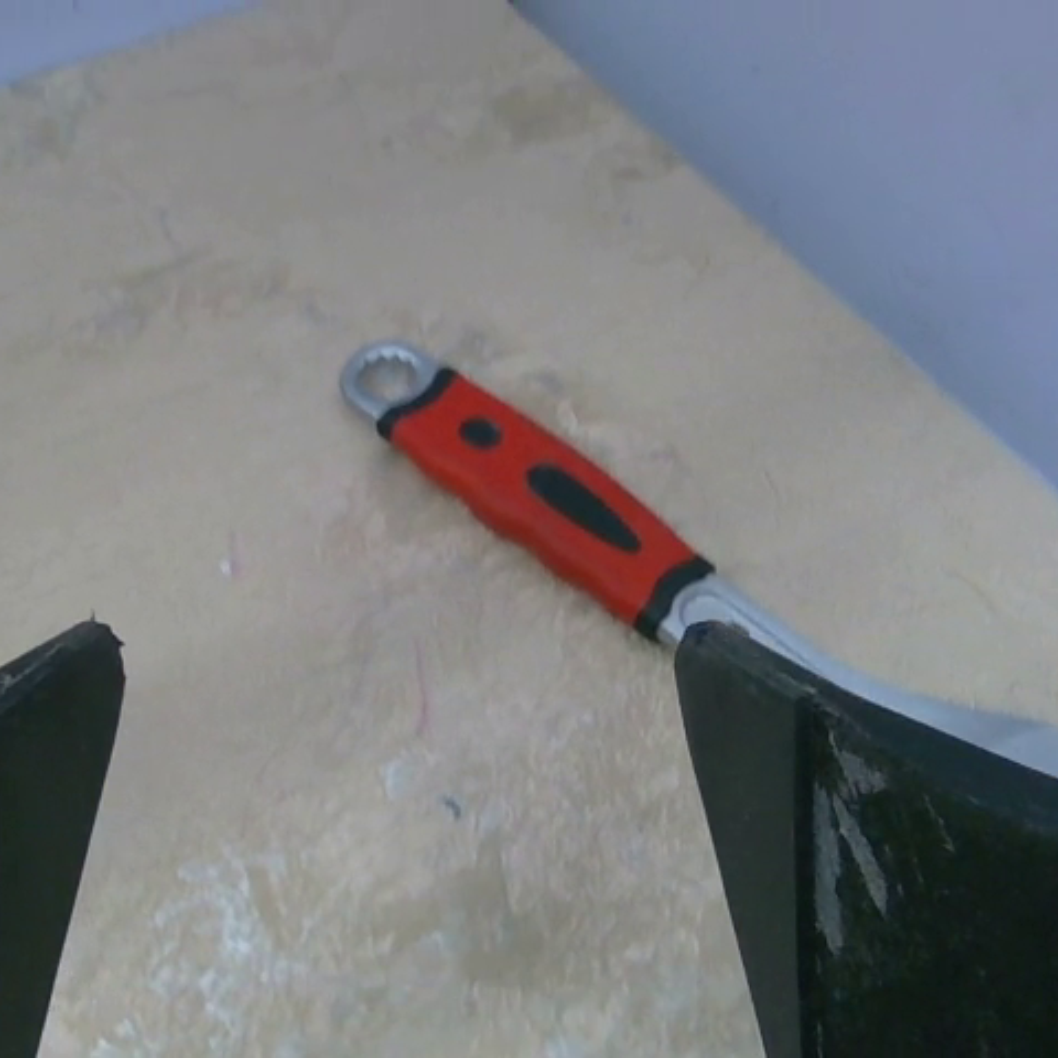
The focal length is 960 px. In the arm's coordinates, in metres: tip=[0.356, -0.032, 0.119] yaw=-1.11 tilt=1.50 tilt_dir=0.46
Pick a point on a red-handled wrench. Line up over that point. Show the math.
Red-handled wrench: pixel (545, 488)
Going straight down, the gripper lands at: (437, 857)
Offset right in the image ~ 0.035 m
Offset up in the image ~ 0.101 m
Image right, in the arm's axes = (cos(yaw), sin(yaw)) = (cos(-1.11), sin(-1.11)) = (0.445, -0.896)
Image up, in the arm's axes = (-sin(yaw), cos(yaw)) = (0.896, 0.445)
Move = offset right * image right + offset up * image up = 0.035 * (0.445, -0.896) + 0.101 * (0.896, 0.445) = (0.106, 0.014) m
New position = tip + move = (0.356, -0.032) + (0.106, 0.014) = (0.462, -0.018) m
Distance to move = sqrt(0.106**2 + 0.014**2) = 0.107 m
Lined up to begin with (within 0.02 m)? 0.107 >= 0.02, so no
